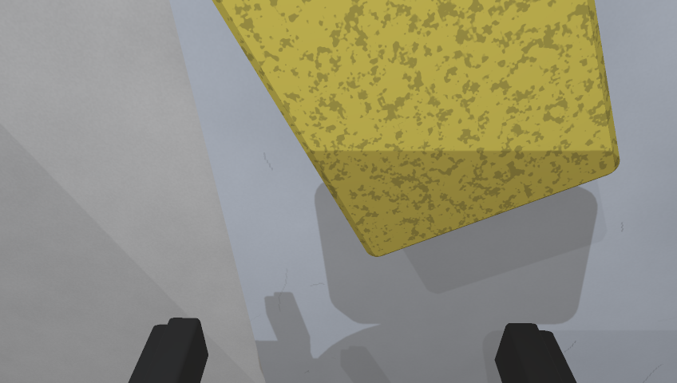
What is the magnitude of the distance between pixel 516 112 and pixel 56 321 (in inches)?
7.60

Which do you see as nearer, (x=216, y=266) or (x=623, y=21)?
(x=623, y=21)

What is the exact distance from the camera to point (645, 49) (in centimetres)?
11.8

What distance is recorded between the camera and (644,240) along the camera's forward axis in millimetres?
155

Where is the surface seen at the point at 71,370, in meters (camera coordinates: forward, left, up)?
(0.202, 0.123, -0.083)

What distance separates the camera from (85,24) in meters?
0.116

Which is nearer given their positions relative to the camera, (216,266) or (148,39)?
(148,39)

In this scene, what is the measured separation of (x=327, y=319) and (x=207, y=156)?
0.278 feet

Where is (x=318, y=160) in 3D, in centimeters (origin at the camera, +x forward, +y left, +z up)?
(9.6, 0.4, 0.7)

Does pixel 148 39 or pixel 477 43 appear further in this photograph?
pixel 148 39

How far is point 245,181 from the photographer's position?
0.142 m

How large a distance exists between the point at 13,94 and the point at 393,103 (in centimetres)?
11.2

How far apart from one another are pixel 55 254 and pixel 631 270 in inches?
8.43

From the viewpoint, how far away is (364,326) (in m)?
0.182

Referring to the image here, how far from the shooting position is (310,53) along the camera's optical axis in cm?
8.3

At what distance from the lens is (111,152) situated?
137mm

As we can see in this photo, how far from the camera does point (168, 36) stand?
0.385ft

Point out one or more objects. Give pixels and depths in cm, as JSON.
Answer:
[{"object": "sponge", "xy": [434, 104], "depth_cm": 8.8}]
